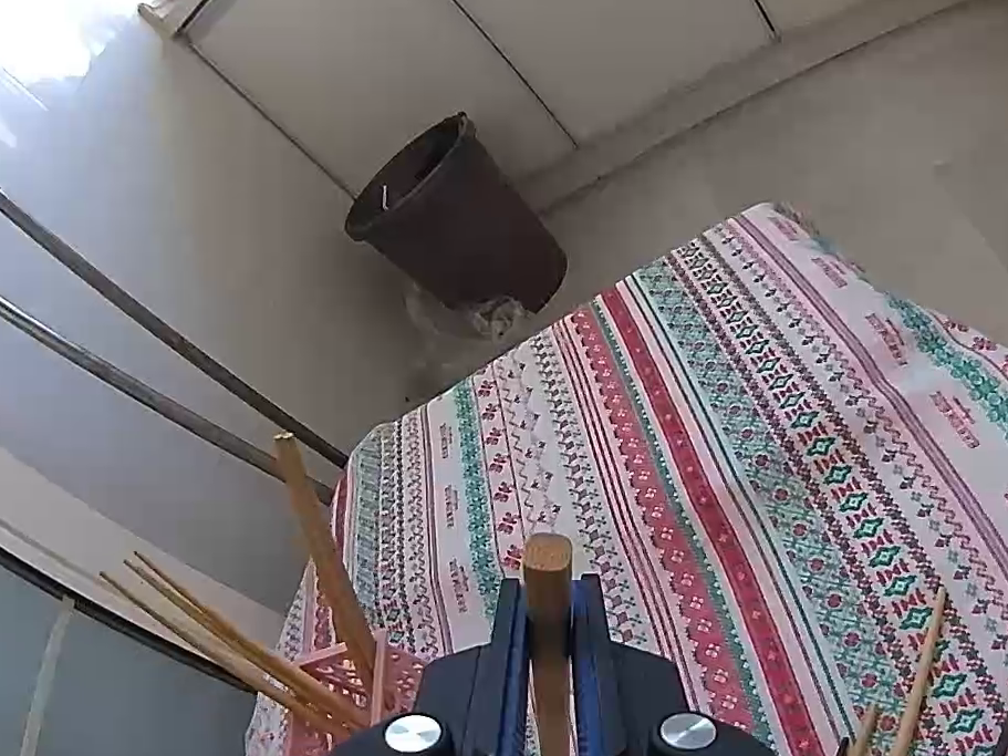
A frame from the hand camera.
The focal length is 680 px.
The true width of the dark bin at pixel [442, 210] is 20.9cm.
The range from the camera to the dark bin at pixel [442, 210] is 93.0cm.
